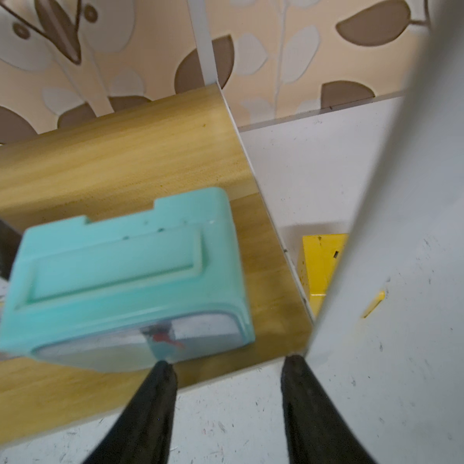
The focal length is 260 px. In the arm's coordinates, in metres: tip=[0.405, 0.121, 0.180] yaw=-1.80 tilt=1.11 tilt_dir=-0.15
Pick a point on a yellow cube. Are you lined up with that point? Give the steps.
Yellow cube: at (322, 247)
Going straight down, the gripper lands at: (229, 380)
Error right in the image ≈ 0.073 m
Error up in the image ≈ 0.113 m
Image right, in the arm's axes = (cos(yaw), sin(yaw)) = (cos(-1.80), sin(-1.80)) = (-0.227, -0.974)
Image up, in the arm's axes = (-sin(yaw), cos(yaw)) = (0.974, -0.227)
Move = error right × image right + error up × image up = 0.073 × (-0.227, -0.974) + 0.113 × (0.974, -0.227) = (0.093, -0.097) m
Target = tip + move = (0.405, 0.121) + (0.093, -0.097) = (0.498, 0.024) m
Distance to move = √(0.093² + (-0.097)²) = 0.134 m
Lined up (within 0.02 m)? 0.134 ≥ 0.02, so no
